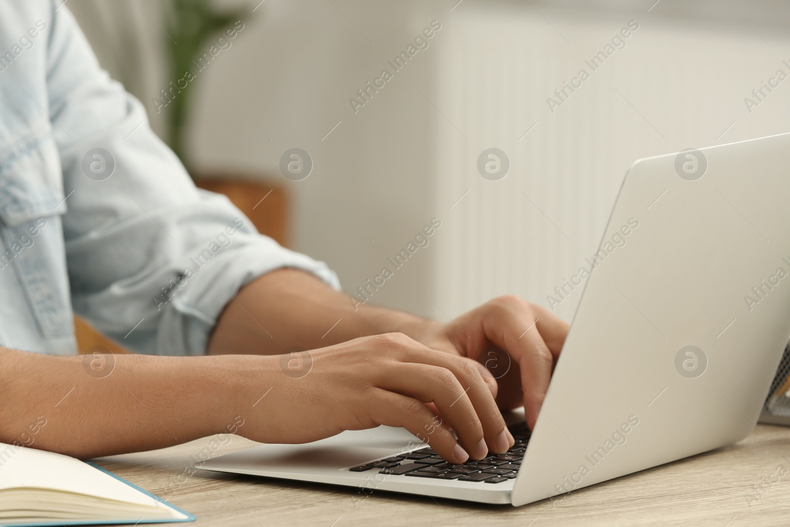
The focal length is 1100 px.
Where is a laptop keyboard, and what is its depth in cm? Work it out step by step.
Pixel: (455, 471)
Opposite edges: (351, 470), (523, 456)
Apparent size = sqrt((523 - 351)**2 + (470 - 456)**2) = 173 px
Real size ~ 12.5 cm
Distance from the camera = focal length * real size / apparent size = 1100 * 12.5 / 173 = 79.5 cm
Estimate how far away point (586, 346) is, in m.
0.710
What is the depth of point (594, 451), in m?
0.752
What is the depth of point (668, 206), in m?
0.717
